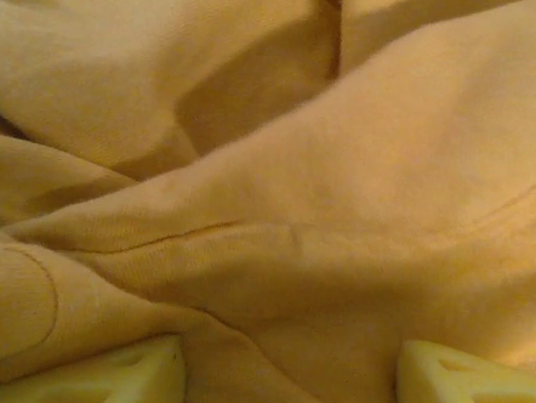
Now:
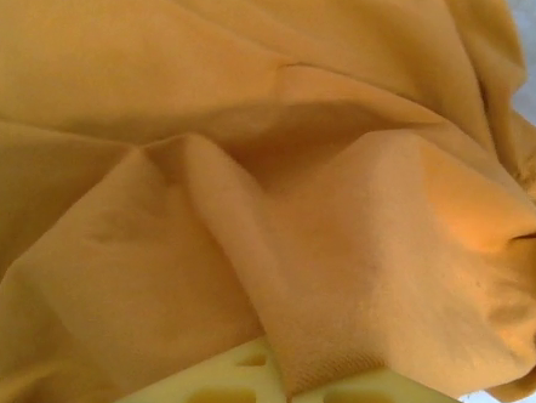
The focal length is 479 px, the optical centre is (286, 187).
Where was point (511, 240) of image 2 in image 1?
out of view
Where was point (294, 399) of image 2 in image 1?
on the gripper
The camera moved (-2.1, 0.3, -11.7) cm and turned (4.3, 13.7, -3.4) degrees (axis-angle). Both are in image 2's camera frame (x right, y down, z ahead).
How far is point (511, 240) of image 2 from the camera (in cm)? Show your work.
Match in image 1: out of view, so can't triangulate
Depth ≈ 21.0 cm
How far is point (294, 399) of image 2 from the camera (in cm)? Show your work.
Match in image 1: it moves with the camera, so can't triangulate
Depth ≈ 6.8 cm
